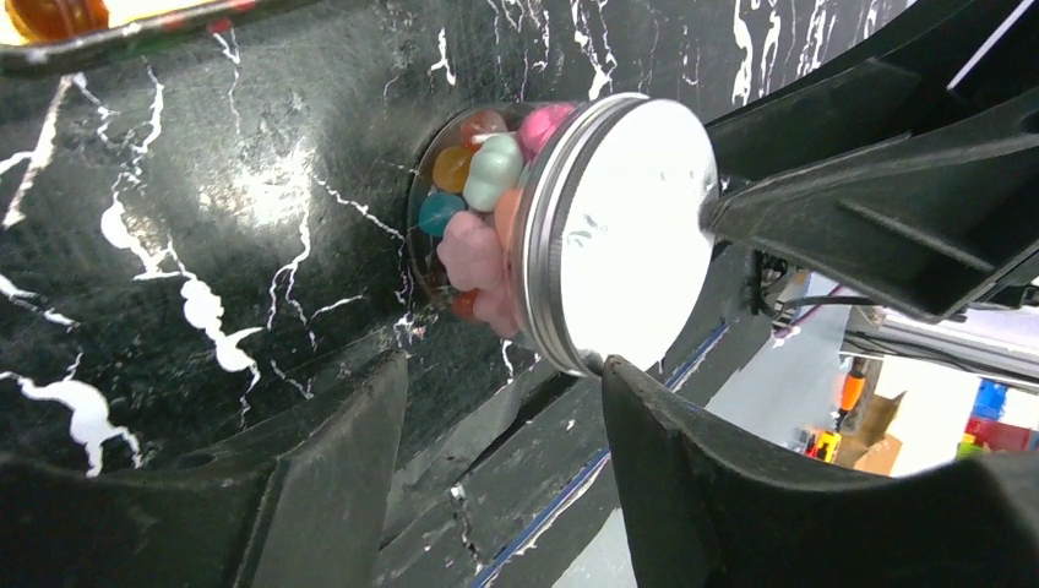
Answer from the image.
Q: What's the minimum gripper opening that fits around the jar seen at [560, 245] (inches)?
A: 3.7 in
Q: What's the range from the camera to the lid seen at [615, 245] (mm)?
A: 140 mm
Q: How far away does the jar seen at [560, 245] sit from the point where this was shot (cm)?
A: 12.6 cm
